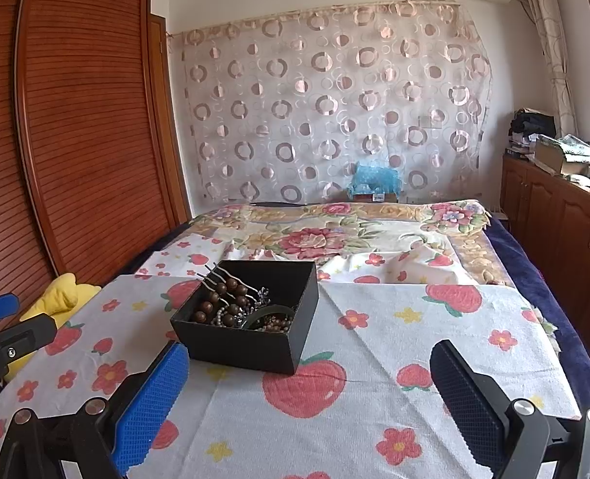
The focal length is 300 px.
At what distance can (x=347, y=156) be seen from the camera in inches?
81.04

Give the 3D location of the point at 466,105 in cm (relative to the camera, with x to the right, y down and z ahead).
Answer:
(114.7, -94.0, 165.6)

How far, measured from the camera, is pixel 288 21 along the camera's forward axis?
170.9 cm

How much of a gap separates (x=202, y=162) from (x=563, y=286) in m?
2.565

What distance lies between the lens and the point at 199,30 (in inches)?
72.08

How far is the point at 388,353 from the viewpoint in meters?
0.276

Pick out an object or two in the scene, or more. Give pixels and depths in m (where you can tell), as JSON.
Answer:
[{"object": "wooden wardrobe", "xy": [44, 128]}, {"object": "strawberry-print cloth", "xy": [351, 423], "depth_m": 0.209}, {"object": "yellow plush toy", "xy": [56, 297], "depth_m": 0.539}, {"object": "black open box", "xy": [233, 346], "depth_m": 0.267}]

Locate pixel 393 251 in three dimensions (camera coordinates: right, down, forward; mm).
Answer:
(359, 41, 1051)

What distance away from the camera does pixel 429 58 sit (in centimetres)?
160.4

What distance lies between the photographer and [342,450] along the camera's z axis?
18.7 cm

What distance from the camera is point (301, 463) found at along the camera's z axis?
0.181m

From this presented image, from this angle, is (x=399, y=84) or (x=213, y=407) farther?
(x=399, y=84)

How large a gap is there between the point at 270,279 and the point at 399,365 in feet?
0.605

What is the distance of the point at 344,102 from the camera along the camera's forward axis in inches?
74.57

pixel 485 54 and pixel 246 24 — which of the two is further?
pixel 246 24

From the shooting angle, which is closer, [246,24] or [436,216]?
[436,216]

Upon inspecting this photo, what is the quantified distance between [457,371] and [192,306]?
0.294 meters

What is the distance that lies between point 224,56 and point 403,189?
1.658 meters
